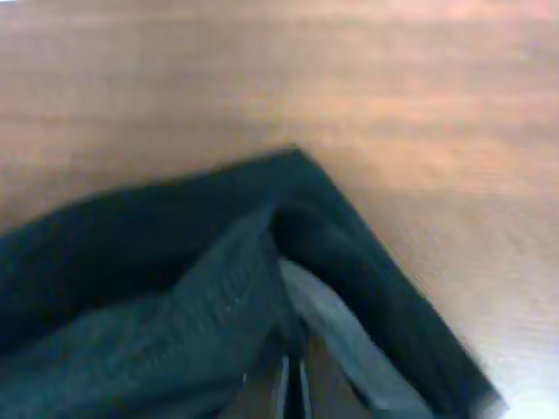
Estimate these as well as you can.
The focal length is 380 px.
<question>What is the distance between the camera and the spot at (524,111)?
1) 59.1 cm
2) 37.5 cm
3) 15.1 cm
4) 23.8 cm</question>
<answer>4</answer>
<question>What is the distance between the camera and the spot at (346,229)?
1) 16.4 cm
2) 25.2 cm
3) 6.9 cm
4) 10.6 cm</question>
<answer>2</answer>
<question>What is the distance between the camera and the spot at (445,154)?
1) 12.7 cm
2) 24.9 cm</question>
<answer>2</answer>
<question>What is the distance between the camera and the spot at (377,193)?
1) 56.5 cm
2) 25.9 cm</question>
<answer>2</answer>
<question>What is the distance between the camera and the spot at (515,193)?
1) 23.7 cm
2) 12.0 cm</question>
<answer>1</answer>
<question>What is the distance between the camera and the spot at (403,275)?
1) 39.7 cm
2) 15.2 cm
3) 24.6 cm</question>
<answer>3</answer>
